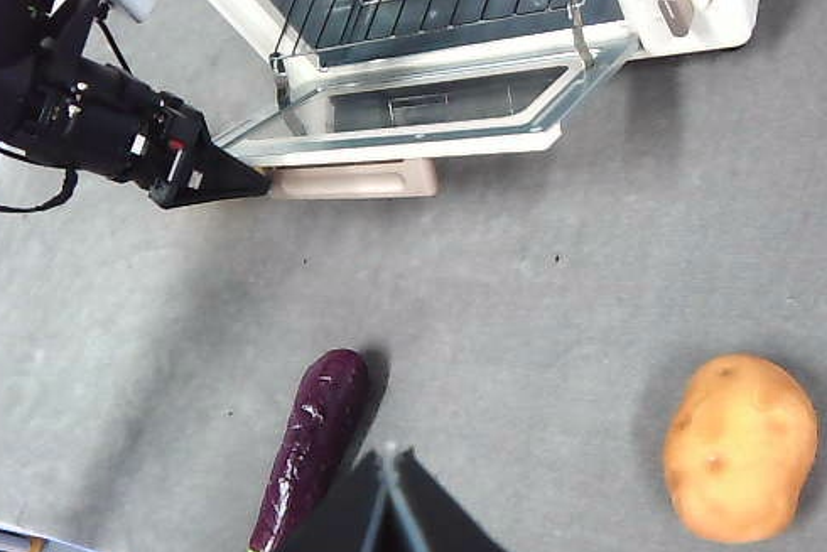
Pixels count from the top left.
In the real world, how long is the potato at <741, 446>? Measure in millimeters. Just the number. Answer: 91
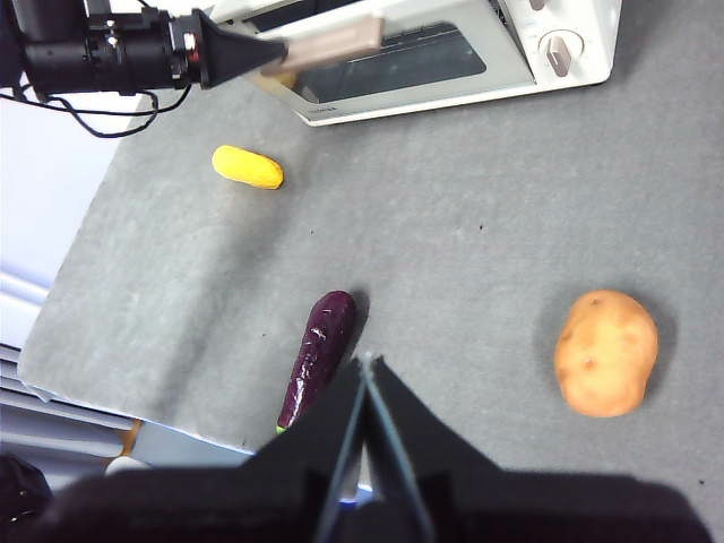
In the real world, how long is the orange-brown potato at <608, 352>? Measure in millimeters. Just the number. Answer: 91
